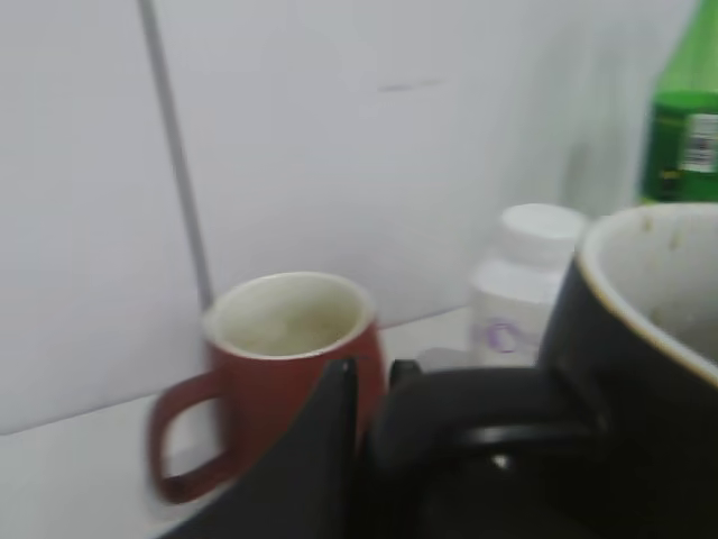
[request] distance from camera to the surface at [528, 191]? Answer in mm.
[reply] 415 mm
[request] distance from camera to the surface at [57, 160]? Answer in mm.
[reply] 279 mm
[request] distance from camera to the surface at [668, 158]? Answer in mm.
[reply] 334 mm
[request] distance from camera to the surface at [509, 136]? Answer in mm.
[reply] 389 mm
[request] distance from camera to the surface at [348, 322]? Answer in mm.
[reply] 278 mm
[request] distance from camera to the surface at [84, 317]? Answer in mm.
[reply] 316 mm
